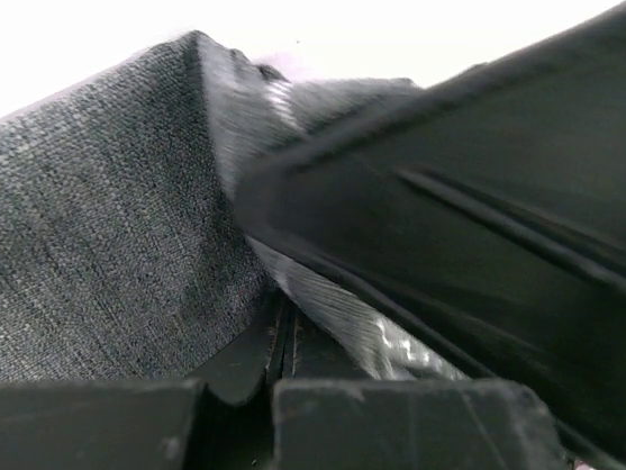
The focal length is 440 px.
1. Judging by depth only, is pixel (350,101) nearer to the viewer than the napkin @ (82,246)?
Yes
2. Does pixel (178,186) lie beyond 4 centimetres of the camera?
Yes
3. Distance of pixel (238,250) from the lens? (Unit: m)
The camera is 0.130 metres from pixel (238,250).
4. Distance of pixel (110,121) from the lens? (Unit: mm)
Maybe 98 millimetres.
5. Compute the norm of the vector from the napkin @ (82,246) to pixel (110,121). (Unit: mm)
Close to 30 millimetres.
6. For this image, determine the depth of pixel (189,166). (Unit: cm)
11.2 centimetres or so.
